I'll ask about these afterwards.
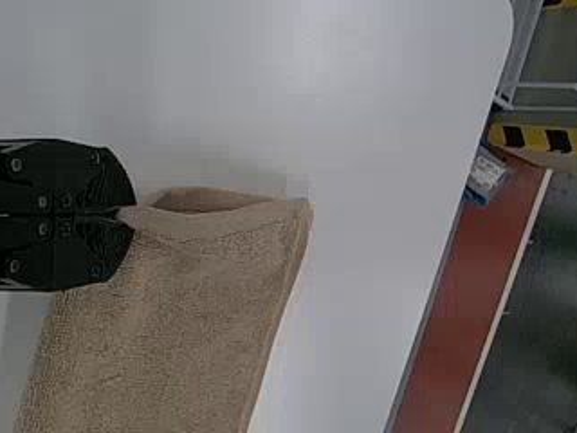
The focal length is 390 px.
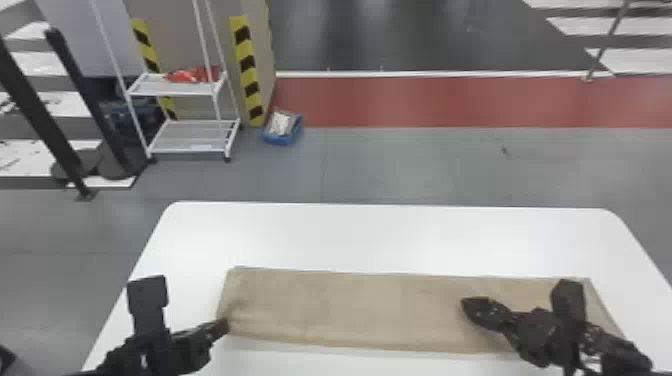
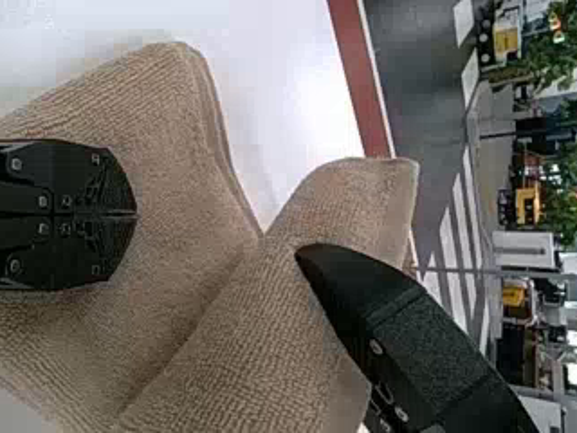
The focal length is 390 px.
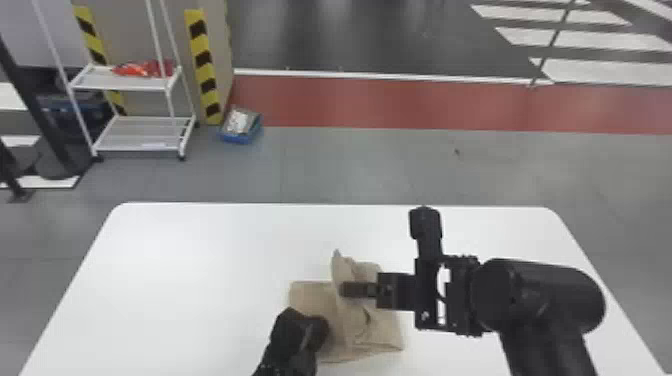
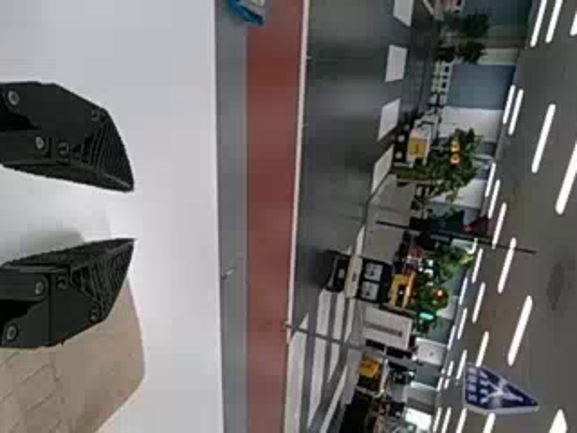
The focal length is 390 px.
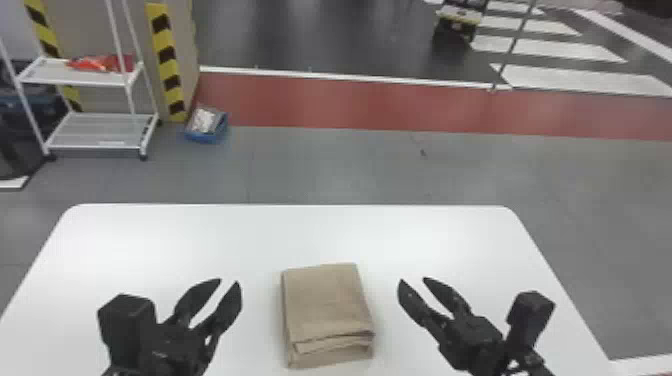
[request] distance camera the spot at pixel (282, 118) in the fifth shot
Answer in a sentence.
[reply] The camera sees the spot at pixel (282, 118) in the fifth shot at a depth of 282.6cm.
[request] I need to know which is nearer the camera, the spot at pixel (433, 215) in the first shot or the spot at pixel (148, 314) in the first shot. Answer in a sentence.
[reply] Checking the spot at pixel (433, 215) in the first shot against the spot at pixel (148, 314) in the first shot, the one with less depth is the spot at pixel (148, 314) in the first shot.
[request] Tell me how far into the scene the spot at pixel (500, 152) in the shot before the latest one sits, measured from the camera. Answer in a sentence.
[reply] Relative to the camera, the spot at pixel (500, 152) in the shot before the latest one sits at a depth of 1263.4cm.
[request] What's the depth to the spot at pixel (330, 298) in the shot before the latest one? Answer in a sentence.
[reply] Measured from the camera, the spot at pixel (330, 298) in the shot before the latest one is 552.3cm away.
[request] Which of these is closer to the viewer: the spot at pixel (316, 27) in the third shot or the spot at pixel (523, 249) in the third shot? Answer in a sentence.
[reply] In the comparison between the spot at pixel (316, 27) in the third shot and the spot at pixel (523, 249) in the third shot, the closer to the camera is the spot at pixel (316, 27) in the third shot.
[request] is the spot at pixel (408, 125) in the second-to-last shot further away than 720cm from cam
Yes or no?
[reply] Yes
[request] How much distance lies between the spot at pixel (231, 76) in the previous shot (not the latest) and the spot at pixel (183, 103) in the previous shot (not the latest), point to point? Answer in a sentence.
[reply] The direct distance between the spot at pixel (231, 76) in the previous shot (not the latest) and the spot at pixel (183, 103) in the previous shot (not the latest) works out to 172.5cm.
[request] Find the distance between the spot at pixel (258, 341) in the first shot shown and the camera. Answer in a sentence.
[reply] The estimated depth of the spot at pixel (258, 341) in the first shot shown from the camera is 30.7cm.
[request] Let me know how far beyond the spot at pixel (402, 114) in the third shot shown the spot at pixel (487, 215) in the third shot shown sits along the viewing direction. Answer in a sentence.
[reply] The spot at pixel (487, 215) in the third shot shown sits deeper in the scene than the spot at pixel (402, 114) in the third shot shown, by 400.6cm.
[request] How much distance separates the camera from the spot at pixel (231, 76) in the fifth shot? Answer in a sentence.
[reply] By my estimate, the spot at pixel (231, 76) in the fifth shot is 207.3cm from the camera.
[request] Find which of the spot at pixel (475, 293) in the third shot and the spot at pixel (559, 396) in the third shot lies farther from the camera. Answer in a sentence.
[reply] Of the spot at pixel (475, 293) in the third shot and the spot at pixel (559, 396) in the third shot, the one sitting further away is the spot at pixel (559, 396) in the third shot.
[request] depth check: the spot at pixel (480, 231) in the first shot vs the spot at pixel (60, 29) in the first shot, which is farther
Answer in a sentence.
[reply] Between the spot at pixel (480, 231) in the first shot and the spot at pixel (60, 29) in the first shot, the object deeper in the scene is the spot at pixel (480, 231) in the first shot.
